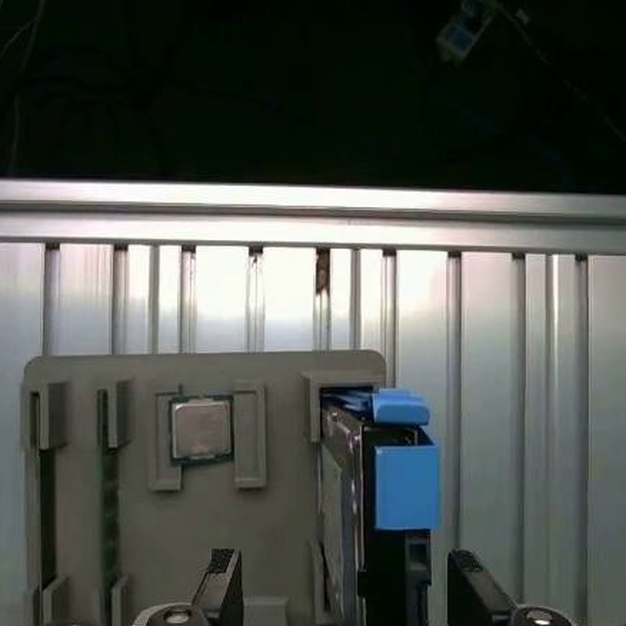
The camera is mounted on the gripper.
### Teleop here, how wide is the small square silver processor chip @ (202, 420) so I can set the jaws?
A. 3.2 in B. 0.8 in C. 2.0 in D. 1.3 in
D

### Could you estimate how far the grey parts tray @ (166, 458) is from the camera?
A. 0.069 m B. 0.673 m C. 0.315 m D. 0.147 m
C

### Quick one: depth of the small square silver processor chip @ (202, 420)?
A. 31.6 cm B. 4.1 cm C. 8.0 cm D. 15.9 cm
A

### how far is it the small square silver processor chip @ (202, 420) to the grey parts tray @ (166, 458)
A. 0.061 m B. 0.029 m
B

